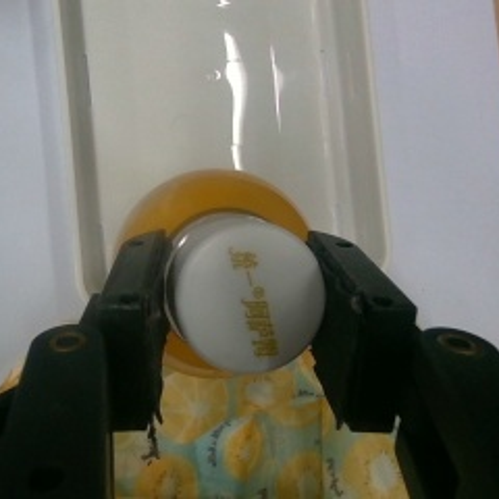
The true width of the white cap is 3.1 cm.
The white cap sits 8.8 cm from the camera.
